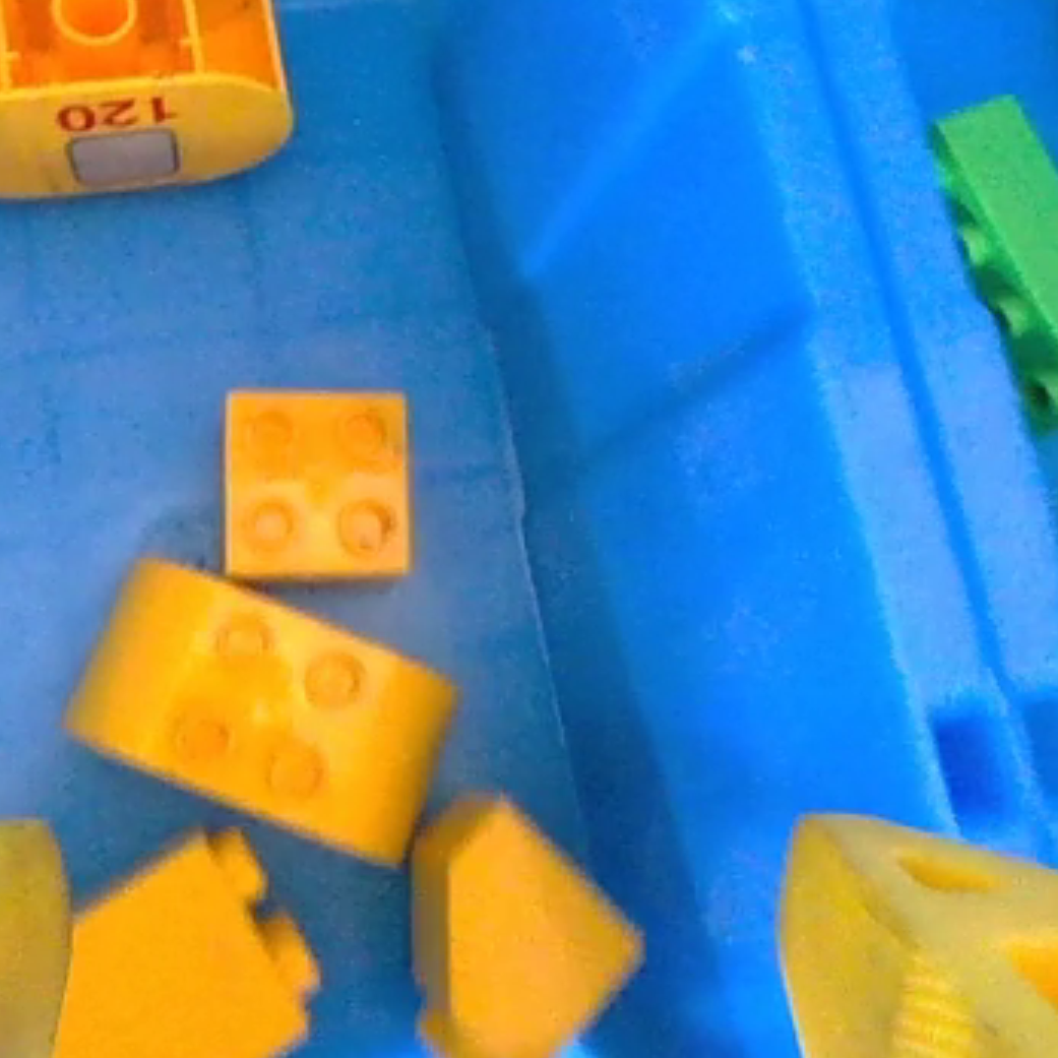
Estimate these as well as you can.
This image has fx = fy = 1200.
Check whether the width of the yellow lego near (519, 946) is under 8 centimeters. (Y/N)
Y

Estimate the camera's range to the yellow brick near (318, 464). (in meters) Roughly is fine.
I'd estimate 0.20 meters.

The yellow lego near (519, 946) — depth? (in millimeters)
Its depth is about 179 millimeters.

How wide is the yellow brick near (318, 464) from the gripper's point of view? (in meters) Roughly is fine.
About 0.03 meters.

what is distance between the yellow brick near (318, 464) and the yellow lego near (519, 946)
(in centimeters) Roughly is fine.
About 8 centimeters.

